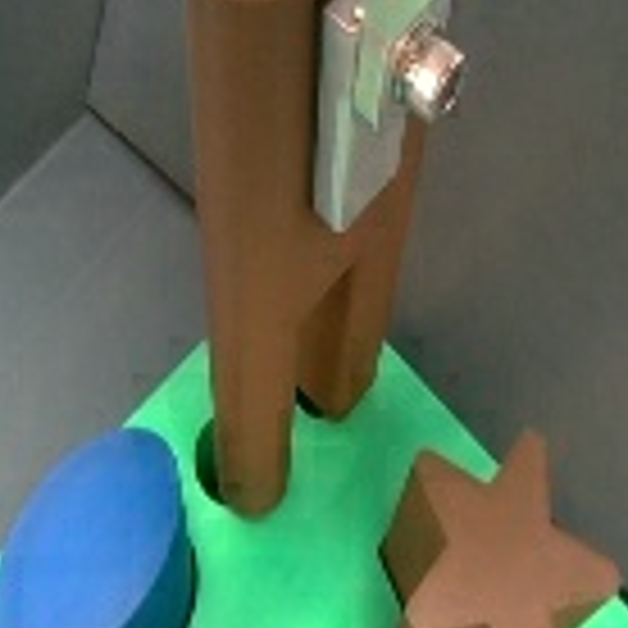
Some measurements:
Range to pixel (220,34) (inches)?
4.3 inches.

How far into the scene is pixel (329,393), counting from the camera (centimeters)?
23.0 centimeters.

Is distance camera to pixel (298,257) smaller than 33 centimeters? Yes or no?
Yes.

